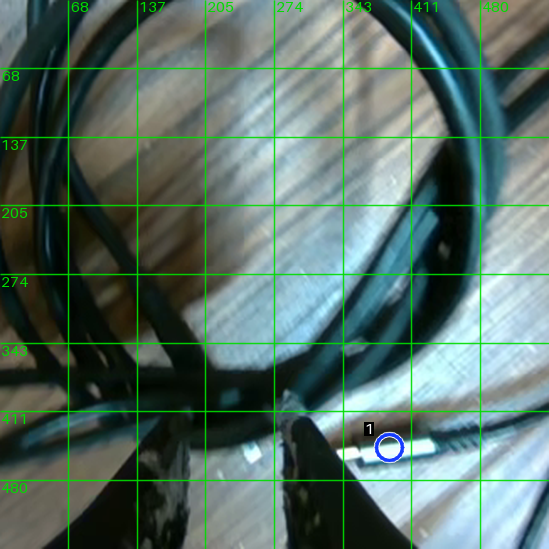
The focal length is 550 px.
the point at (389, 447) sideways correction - right by 4.3 cm
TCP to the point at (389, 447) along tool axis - 4.7 cm
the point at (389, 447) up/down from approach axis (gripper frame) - down by 5.1 cm
